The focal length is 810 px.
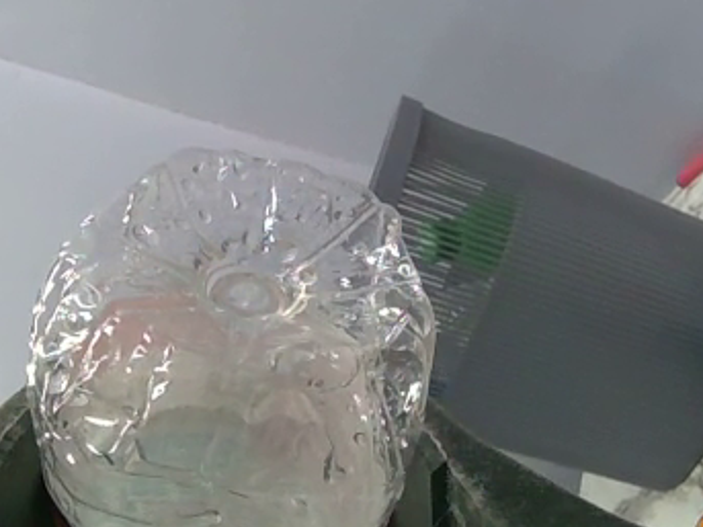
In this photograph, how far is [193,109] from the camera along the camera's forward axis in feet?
3.274

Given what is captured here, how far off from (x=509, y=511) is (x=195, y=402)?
0.041m

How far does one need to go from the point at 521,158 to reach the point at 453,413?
0.656ft

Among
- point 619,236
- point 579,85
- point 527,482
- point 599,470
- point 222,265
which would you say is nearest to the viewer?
point 527,482

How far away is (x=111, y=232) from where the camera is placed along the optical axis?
0.120 m

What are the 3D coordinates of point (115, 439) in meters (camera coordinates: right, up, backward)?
(-0.031, -0.023, -0.102)

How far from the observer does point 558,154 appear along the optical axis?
2.962 feet

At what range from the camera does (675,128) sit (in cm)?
82.7

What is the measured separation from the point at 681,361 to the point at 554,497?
0.549m

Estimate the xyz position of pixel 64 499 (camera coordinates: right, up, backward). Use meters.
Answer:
(-0.040, -0.033, -0.107)

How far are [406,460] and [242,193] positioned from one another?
48mm

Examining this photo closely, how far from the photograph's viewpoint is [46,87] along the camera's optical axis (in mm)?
984

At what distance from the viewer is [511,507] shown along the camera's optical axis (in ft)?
0.281

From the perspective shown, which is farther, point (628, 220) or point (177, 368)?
point (628, 220)

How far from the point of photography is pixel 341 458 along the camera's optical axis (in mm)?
110

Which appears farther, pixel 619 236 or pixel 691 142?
pixel 691 142

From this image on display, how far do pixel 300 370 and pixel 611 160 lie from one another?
2.757 feet

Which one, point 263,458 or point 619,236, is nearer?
point 263,458

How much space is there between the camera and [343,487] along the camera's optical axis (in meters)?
0.110

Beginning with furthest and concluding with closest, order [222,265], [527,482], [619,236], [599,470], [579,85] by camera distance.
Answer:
[579,85], [599,470], [619,236], [222,265], [527,482]

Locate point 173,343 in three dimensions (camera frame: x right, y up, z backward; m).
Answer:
(-0.024, -0.011, -0.106)

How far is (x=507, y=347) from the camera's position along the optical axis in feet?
1.940
